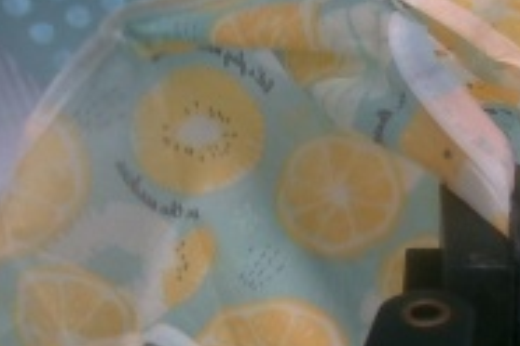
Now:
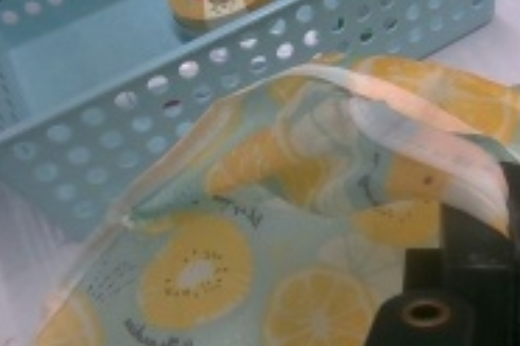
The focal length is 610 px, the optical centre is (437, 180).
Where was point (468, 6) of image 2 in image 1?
out of view
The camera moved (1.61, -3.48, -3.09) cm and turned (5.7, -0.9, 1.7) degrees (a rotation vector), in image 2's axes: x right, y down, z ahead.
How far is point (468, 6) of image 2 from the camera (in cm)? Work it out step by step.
Match in image 1: out of view, so can't triangulate
Depth by eye ≈ 35.6 cm
